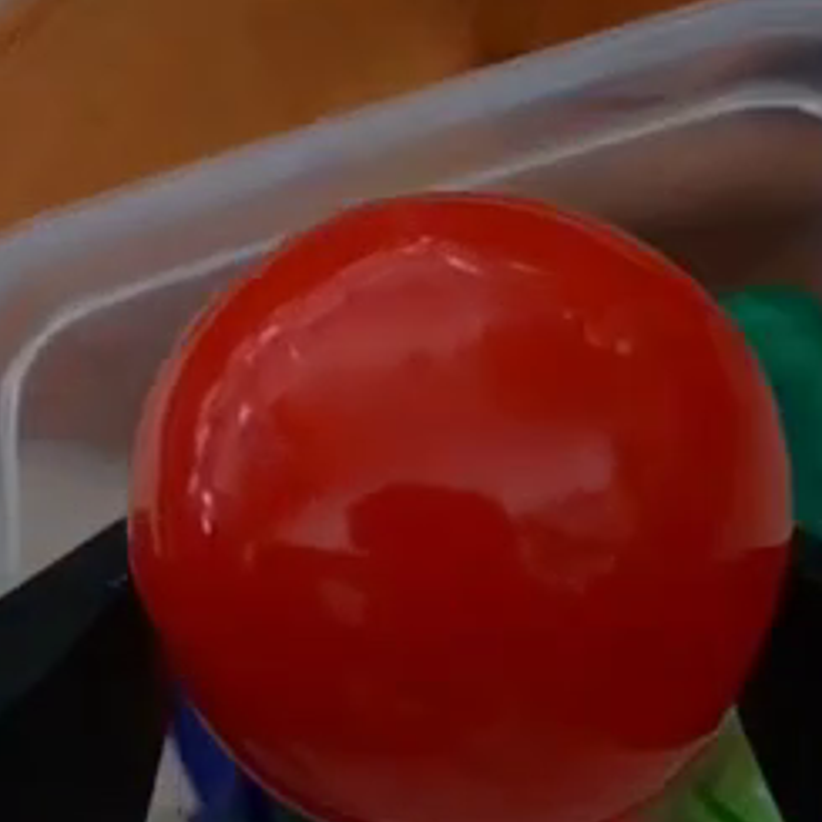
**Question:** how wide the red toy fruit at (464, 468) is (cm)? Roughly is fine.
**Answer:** 5

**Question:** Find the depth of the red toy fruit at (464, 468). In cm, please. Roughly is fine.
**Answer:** 7

